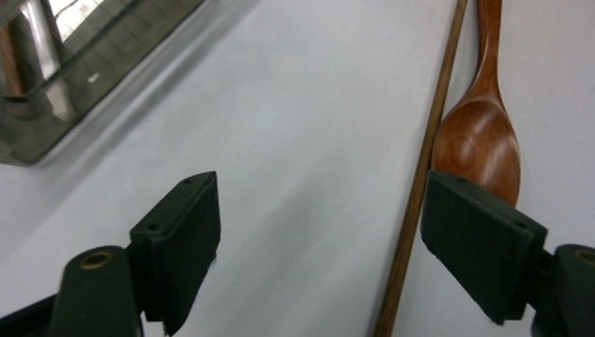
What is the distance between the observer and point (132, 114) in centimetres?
16.3

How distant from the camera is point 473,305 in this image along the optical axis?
0.143m

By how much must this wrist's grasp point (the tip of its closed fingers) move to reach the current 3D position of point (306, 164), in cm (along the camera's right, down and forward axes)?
(-0.5, -0.9, 4.2)

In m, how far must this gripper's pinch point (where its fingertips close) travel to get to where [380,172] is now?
0.052

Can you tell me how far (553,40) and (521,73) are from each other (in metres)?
0.026

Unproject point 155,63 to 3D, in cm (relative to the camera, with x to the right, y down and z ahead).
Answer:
(-7.8, -5.8, 16.7)

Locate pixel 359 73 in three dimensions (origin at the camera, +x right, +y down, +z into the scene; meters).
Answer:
(0.033, -0.051, 0.162)

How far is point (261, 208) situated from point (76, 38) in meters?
0.141

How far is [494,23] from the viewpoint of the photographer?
0.505 ft

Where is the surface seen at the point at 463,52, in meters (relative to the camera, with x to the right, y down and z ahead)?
(0.089, -0.062, 0.162)

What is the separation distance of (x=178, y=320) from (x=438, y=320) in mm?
124

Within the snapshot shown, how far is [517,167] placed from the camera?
0.462 feet

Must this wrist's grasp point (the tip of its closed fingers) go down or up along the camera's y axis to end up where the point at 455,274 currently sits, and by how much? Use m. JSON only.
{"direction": "down", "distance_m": 0.022}

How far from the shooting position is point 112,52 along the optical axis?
0.144 metres

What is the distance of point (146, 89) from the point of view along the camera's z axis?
16.5 cm

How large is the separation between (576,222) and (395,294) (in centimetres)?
9.5

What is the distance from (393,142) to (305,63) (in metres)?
0.063

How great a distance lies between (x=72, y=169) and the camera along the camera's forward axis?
15.9 cm

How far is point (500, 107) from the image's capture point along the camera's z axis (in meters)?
0.144

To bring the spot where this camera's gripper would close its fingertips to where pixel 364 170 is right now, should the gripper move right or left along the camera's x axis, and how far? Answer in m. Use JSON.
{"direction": "right", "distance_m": 0.024}

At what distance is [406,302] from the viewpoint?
0.473ft

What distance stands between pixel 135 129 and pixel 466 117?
0.169 m
